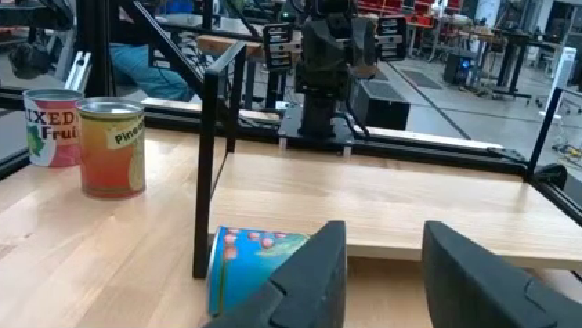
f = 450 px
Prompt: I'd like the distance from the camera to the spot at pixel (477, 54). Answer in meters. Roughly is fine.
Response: 3.96 m

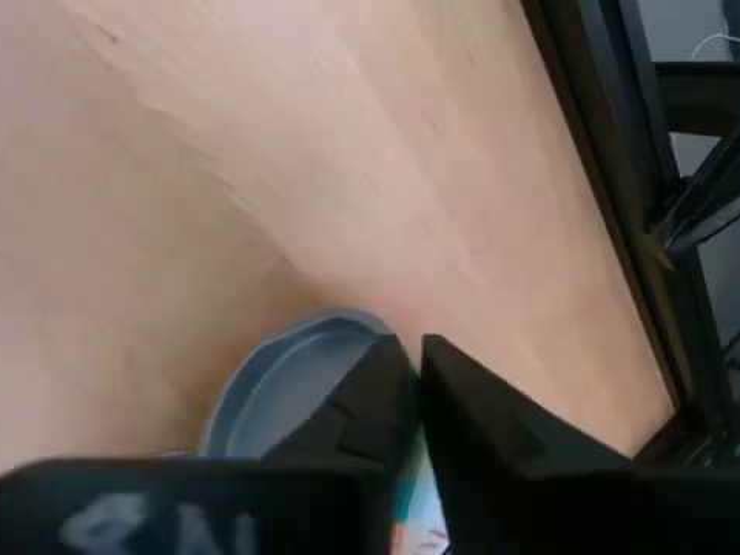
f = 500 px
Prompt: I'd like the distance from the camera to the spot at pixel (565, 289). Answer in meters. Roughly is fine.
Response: 0.20 m

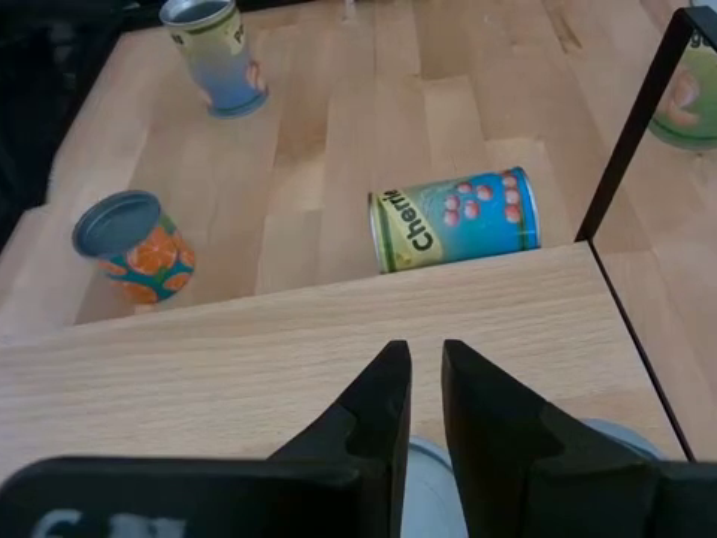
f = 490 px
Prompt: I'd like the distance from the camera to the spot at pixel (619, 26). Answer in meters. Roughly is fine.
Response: 0.48 m

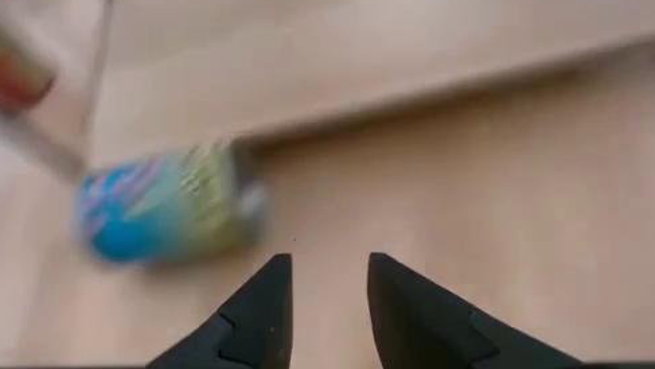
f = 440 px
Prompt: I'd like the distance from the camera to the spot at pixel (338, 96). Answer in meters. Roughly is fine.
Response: 0.28 m

